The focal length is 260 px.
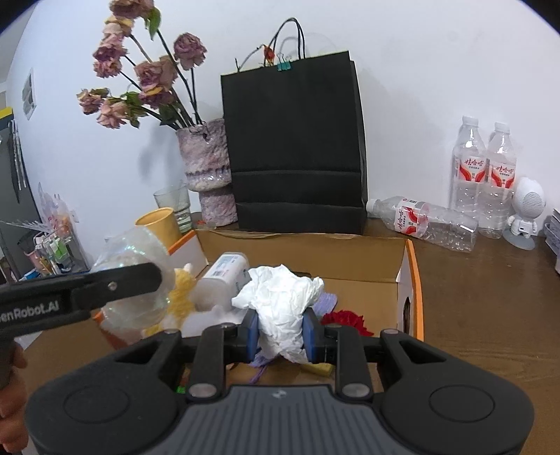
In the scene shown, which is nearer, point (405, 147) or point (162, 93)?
point (162, 93)

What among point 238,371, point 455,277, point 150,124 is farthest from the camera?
point 150,124

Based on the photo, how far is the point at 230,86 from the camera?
1.336ft

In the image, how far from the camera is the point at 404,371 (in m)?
0.06

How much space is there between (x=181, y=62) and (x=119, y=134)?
56.4cm

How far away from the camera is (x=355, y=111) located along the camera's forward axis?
0.34 m

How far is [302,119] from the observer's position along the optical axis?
1.285 ft

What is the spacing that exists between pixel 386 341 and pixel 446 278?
322 millimetres

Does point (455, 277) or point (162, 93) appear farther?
point (162, 93)

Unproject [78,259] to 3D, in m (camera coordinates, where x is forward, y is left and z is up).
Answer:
(1.480, 1.477, -0.054)

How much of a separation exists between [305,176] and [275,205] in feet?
0.27

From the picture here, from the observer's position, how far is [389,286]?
332 millimetres

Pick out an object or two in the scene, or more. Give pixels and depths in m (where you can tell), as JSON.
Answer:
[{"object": "white bottle", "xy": [225, 267], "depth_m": 0.310}, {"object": "box", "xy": [407, 280]}, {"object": "purple cloth", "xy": [325, 300]}, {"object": "red flower", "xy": [345, 320]}, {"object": "crumpled white paper wad", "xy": [281, 298], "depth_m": 0.137}]

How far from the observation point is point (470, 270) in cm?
33.0

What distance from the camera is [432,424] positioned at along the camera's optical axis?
39 mm

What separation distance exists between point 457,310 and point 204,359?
322mm

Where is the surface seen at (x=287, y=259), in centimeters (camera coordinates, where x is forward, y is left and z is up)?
(37.8, -0.9, -1.0)

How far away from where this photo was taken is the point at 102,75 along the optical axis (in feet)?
1.24
